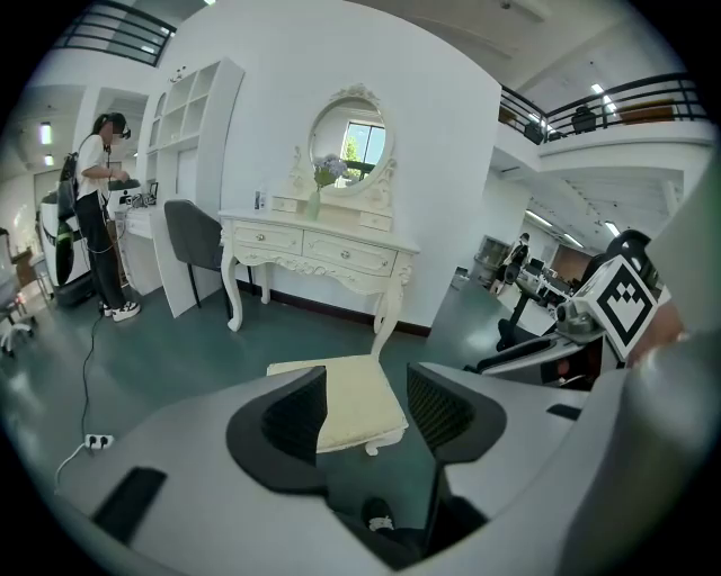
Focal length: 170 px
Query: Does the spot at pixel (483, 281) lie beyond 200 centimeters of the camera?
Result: Yep
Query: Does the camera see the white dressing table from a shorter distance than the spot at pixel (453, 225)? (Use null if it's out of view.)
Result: Yep
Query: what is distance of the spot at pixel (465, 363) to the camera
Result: Approximately 113.6 centimeters
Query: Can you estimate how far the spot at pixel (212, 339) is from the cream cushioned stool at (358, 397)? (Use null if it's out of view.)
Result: Approximately 105.8 centimeters
